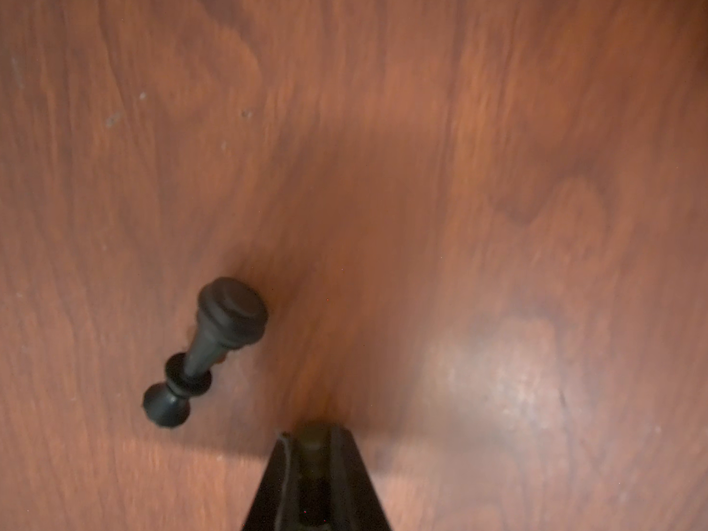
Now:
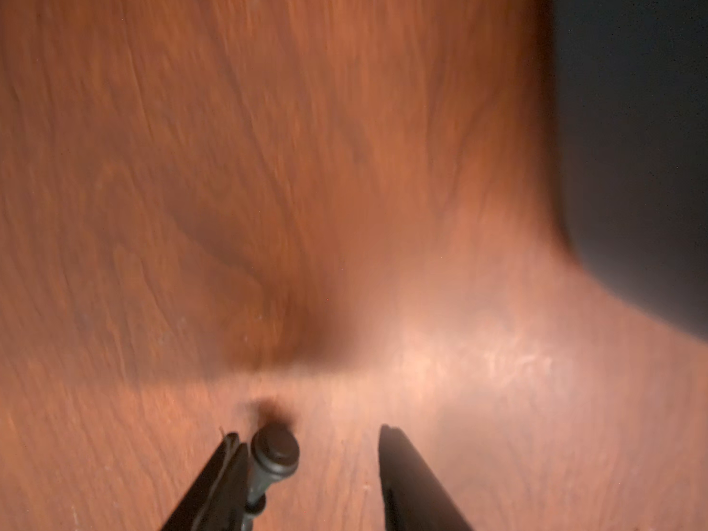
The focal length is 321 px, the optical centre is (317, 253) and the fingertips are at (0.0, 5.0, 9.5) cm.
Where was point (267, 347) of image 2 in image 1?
[251, 164]
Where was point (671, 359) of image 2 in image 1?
out of view
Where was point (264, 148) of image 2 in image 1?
out of view
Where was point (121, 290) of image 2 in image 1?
[65, 31]
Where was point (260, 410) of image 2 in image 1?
[225, 258]
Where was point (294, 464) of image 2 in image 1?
[258, 334]
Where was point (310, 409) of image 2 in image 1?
[294, 275]
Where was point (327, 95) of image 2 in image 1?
out of view
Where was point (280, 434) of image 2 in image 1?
[245, 292]
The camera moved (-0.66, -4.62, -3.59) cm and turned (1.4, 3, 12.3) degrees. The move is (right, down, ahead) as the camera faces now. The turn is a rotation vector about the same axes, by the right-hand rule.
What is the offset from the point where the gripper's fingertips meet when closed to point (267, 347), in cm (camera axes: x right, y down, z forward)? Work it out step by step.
Same point in image 1: (251, 164)
Lens distortion: small
Without the rotation = (251, 164) rotated by (-1.4, -3, -12.3) degrees = (217, 189)
Disparity in y = 189 - 347 = -158 px
Pixels from centre = 189 - 253 = -64 px
Depth = (focal length * move down - pixels from centre * move ahead) / disparity = (321 * (-4.62) - (-64) * (-3.59)) / (-158) = (-1483.02 - 229.76) / (-158) = -1712.78 / (-158) = 10.8 cm
Right of the camera: about -1.7 cm
Down from the camera: about 2.9 cm
From the fingertips = (right, down, depth) - fingertips = (-1.7, 2.9, 10.8) - (0.0, 5.0, 9.5) = (-1.7, -2.1, 1.3) cm
Would the fingertips close on that exact spot? no
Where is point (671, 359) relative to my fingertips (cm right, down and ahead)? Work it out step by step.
Same point in image 1: out of view, so can't triangulate
Depth: about 12.2 cm
Right of the camera: about 13.5 cm
Down from the camera: about 3.8 cm
From the fingertips = (right, down, depth) - fingertips = (13.5, 3.8, 12.2) - (0.0, 5.0, 9.5) = (13.5, -1.2, 2.7) cm
Would the fingertips close on that exact spot? no
